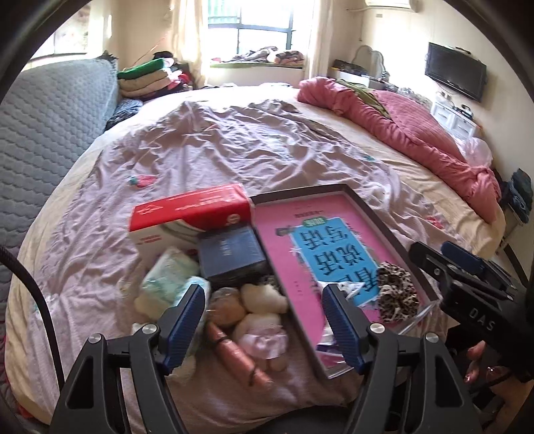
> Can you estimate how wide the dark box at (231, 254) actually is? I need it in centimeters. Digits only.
7.7
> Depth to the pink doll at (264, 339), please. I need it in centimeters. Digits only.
19.8
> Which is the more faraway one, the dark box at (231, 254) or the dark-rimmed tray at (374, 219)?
dark-rimmed tray
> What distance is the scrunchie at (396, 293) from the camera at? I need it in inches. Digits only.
9.2
